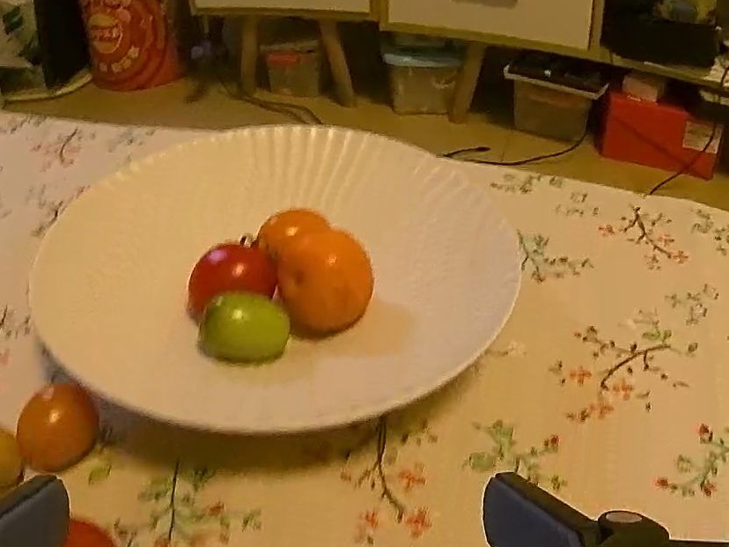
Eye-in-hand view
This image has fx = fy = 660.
After a pan to centre the white ribbed plate located at (116, 259) that stops halfway, on which side of centre does the white ribbed plate located at (116, 259) remain, right or left? Left
In the picture, is moving to the white ribbed plate located at (116, 259) from the centre a move away from or towards the left edge? Towards
Where should a robot be, left or right of the green fruit located at (244, 327), to push it away from the side edge of the picture it's nearest? Left
